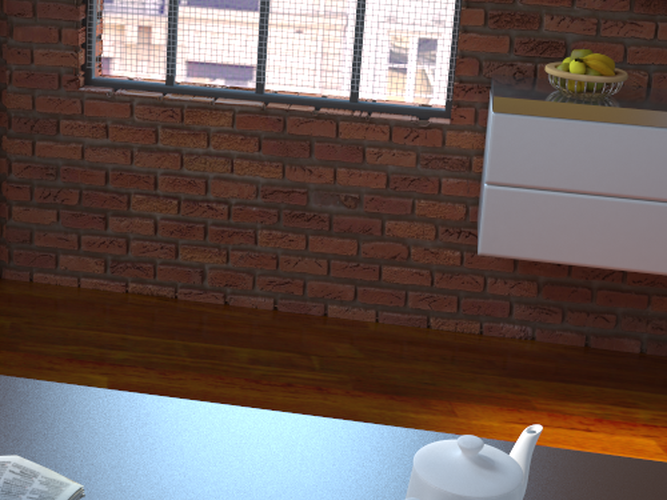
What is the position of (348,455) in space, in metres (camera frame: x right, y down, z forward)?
(0.02, 0.22, 1.31)

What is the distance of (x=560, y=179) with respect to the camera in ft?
11.1

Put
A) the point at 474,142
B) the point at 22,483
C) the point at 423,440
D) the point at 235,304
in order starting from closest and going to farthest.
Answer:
the point at 22,483 < the point at 423,440 < the point at 474,142 < the point at 235,304

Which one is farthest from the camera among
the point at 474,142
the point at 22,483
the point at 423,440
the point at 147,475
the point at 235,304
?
the point at 235,304

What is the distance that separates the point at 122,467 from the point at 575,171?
2.35m

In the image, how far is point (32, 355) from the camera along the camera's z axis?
3.52m

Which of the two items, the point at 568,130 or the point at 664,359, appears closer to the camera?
the point at 568,130

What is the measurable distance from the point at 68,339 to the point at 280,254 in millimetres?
748

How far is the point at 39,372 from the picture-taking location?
3423 mm

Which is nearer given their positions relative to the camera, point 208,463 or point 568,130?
point 208,463

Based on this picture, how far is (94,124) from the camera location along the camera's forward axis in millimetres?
3842

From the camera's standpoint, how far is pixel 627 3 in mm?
3518

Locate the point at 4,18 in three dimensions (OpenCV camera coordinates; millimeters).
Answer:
(-1084, -761, 3764)

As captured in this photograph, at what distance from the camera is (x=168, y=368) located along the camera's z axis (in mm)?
3511

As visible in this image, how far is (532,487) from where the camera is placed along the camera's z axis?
1279 millimetres

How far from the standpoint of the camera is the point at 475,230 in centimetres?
381

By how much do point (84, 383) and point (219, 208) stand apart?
0.79 meters

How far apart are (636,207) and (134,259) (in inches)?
65.4

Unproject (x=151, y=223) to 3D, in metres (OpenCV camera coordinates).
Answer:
(-0.61, -0.09, 3.93)

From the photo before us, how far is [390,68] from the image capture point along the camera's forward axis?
735 centimetres

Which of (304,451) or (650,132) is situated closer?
(304,451)

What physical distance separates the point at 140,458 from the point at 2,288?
2.86 meters

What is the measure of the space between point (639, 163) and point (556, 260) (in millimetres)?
368
